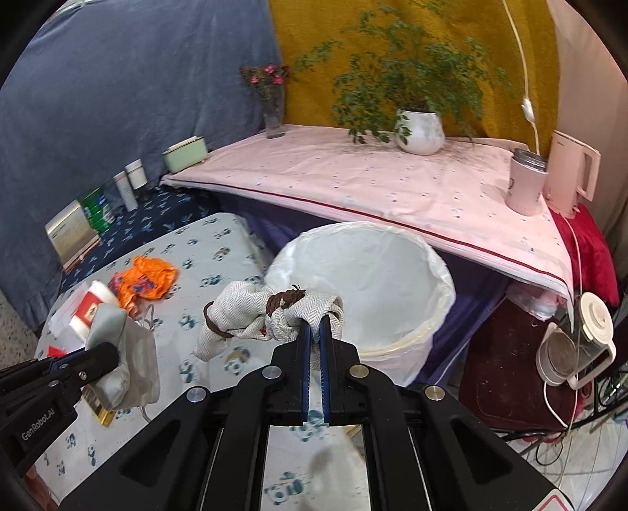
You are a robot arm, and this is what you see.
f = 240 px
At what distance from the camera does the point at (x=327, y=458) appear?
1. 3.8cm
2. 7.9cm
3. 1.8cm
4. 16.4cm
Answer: 4.
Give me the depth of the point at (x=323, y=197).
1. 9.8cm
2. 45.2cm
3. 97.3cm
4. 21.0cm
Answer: 2.
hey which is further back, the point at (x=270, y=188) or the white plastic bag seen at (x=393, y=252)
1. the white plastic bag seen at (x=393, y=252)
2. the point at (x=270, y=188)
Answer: 2.
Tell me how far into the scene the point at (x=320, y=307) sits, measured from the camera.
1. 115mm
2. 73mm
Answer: 1.
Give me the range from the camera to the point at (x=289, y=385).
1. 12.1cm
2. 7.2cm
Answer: 2.
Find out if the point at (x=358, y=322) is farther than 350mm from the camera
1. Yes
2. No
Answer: 1.
